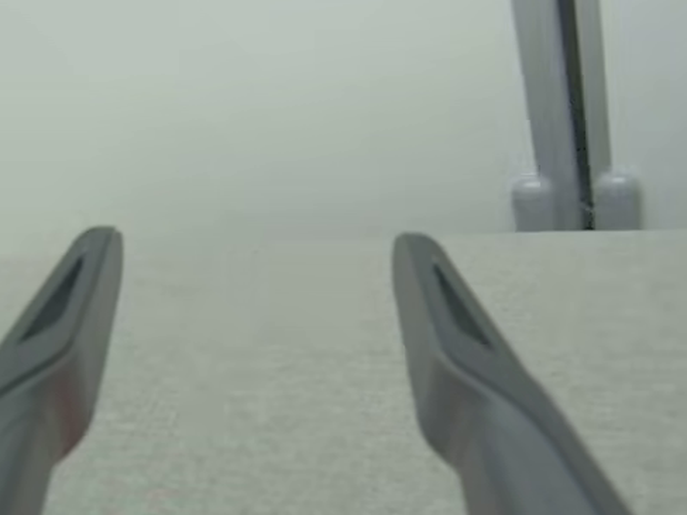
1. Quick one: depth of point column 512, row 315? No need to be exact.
34 centimetres.
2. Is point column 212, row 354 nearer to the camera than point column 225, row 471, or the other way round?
Point column 225, row 471.
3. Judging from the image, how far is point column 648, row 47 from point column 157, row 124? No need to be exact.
50 centimetres.
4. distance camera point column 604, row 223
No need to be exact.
67 centimetres.
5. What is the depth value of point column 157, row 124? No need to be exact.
77 centimetres.
